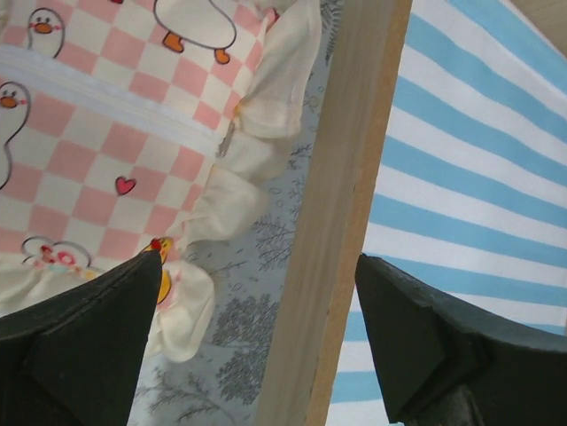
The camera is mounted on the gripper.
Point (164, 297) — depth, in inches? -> Point (164, 297) sits about 8.1in away.
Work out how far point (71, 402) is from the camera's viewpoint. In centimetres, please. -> About 8.0cm.
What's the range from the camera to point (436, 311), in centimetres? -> 8.9cm.
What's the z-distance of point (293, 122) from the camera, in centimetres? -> I'd say 22.2cm.
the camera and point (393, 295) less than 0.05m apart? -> no
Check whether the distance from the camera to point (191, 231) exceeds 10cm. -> yes
